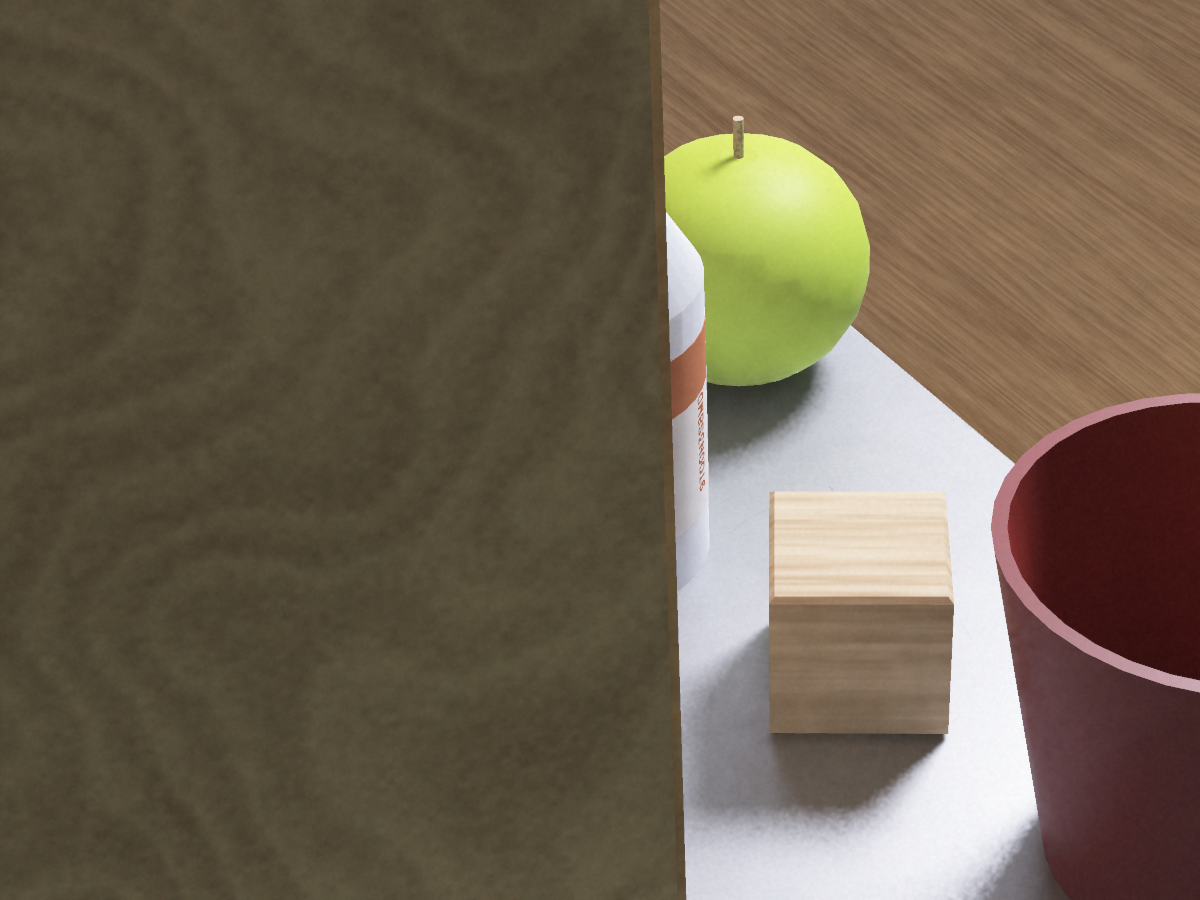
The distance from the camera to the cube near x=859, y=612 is 564 mm.
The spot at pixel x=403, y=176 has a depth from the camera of 375 mm.
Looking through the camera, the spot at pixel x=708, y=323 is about 655 mm away.
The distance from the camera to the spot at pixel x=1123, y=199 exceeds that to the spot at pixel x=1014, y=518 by 1505 mm.
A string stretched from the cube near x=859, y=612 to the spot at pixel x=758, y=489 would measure 93 mm.
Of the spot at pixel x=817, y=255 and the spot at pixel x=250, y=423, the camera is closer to the spot at pixel x=250, y=423.
